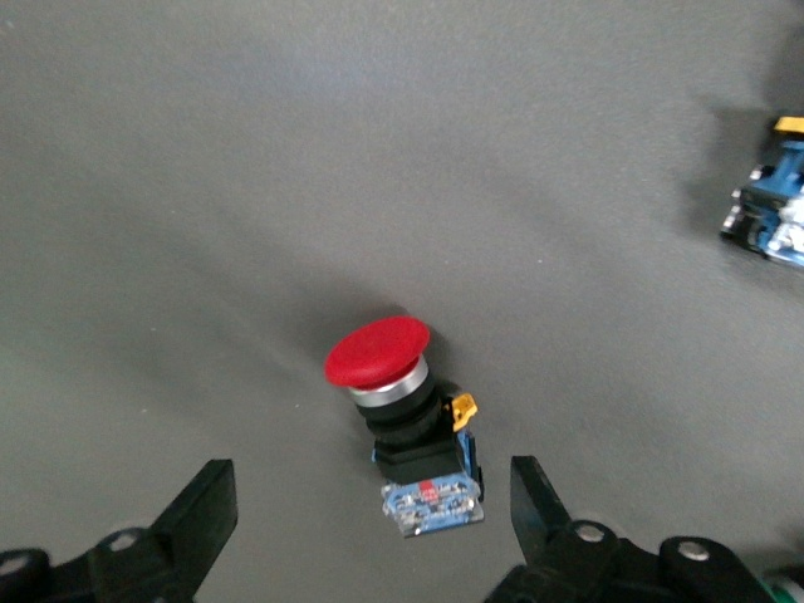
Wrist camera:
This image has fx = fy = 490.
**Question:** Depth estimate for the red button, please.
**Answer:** Approx. 6.3 inches.

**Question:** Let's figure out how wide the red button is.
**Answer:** Approx. 1.5 inches.

